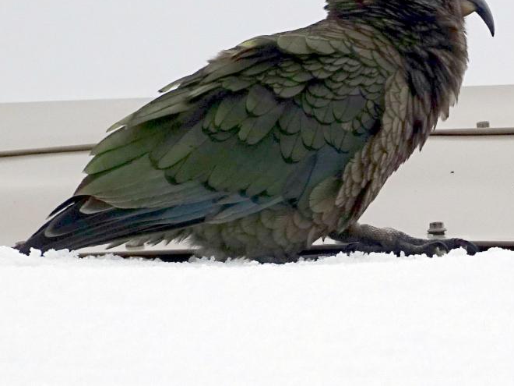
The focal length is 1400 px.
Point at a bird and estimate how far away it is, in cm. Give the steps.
Location: (286, 128)
Opposite edges: (23, 252), (490, 12)
Apparent span = sqrt((490 - 23)^2 + (252 - 12)^2) = 525 px
Actual span: about 42.0 cm
Distance from the camera = focal length * actual span / apparent span = 1400 * 42.0 / 525 = 112.0 cm
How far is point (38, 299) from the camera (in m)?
0.752
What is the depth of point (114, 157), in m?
1.120
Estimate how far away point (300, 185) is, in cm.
111.4
